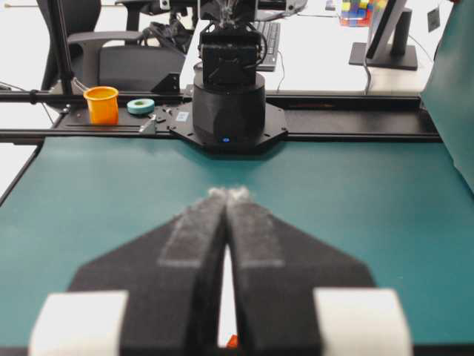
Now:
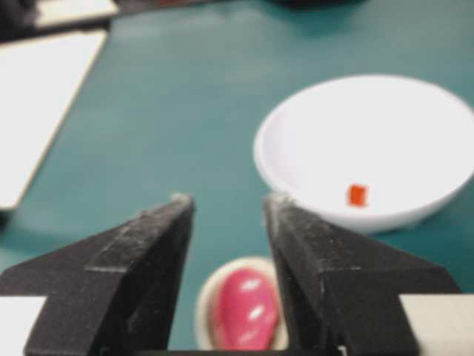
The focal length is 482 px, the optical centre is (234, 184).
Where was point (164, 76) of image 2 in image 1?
[69, 204]
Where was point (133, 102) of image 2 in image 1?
[35, 226]
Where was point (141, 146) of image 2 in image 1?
[36, 275]
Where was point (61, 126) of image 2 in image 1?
out of view
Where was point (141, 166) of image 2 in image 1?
[34, 297]
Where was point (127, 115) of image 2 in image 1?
[26, 239]
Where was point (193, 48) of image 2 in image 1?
[100, 179]
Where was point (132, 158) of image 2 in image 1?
[25, 286]
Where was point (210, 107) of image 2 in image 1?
[108, 243]
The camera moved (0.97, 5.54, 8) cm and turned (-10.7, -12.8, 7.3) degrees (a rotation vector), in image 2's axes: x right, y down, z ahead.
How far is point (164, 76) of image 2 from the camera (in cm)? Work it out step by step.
In image 1: (69, 204)
Lens distortion: small
Without the rotation = (69, 204) rotated by (10.7, 12.8, -7.3) degrees = (180, 128)
Parallax in y = 128 - 76 = 52 px
Pixels from centre = 128 - 184 = -56 px
Depth = (focal length * move down - pixels from centre * move ahead) / parallax = (482 * 5.54 - (-56) * 8) / 52 = (2670.28 - (-448)) / 52 = 3118.28 / 52 = 60.0 cm
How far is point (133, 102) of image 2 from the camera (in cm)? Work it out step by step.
In image 1: (35, 226)
Lens distortion: small
Without the rotation = (35, 226) rotated by (10.7, 12.8, -7.3) degrees = (153, 153)
Parallax in y = 153 - 102 = 51 px
Pixels from centre = 153 - 184 = -31 px
Depth = (focal length * move down - pixels from centre * move ahead) / parallax = (482 * 5.54 - (-31) * 8) / 51 = (2670.28 - (-248)) / 51 = 2918.28 / 51 = 57.2 cm
